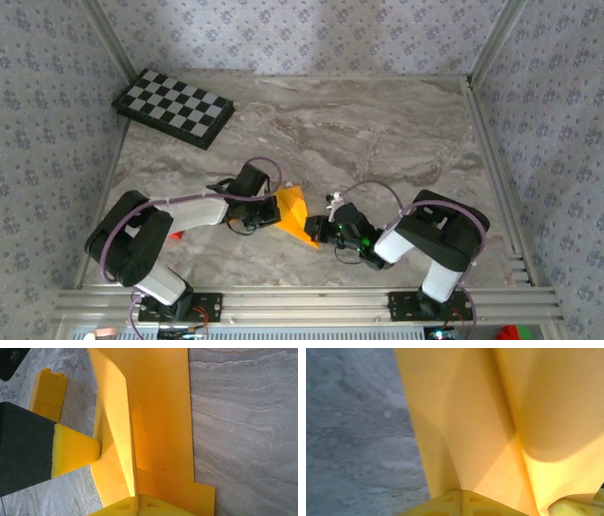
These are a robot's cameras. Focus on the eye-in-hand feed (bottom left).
In the left-right direction, the small orange block located at x=49, y=395 is displaced from the claw by 0.104 m to the left.
Along the tool axis, the small orange block located at x=49, y=395 sits beyond the tool tip by 0.161 m.
Aiming the end effector at the small orange block located at x=49, y=395 requires, in the camera image, a move up.
